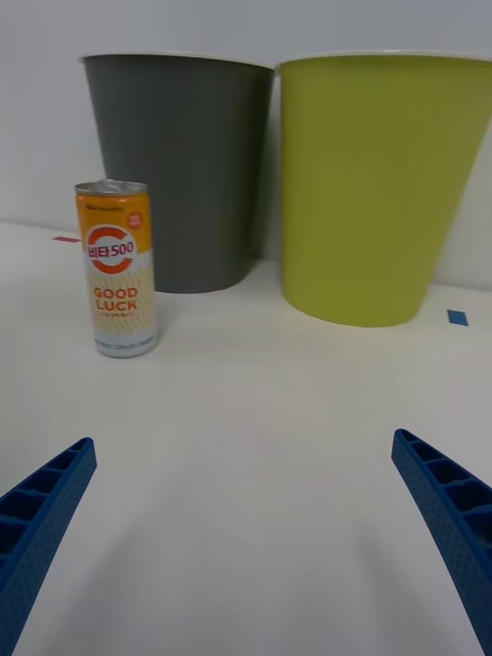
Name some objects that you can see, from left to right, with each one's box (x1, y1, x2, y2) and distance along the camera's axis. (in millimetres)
1. orange beverage can: [75, 179, 157, 358]; 277 mm
2. dark gray bin: [82, 54, 275, 292]; 366 mm
3. yellow-green bin: [279, 52, 492, 326]; 320 mm

